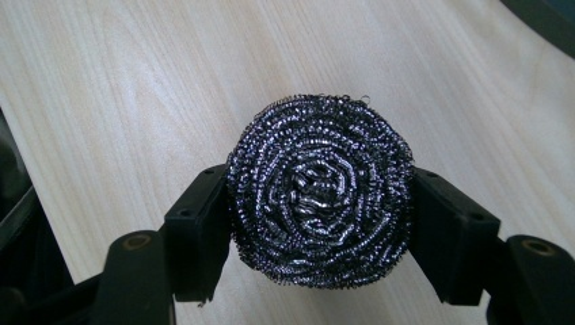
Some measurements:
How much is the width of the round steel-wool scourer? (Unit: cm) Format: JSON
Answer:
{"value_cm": 4.5}
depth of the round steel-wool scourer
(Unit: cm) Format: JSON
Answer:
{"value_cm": 6.9}
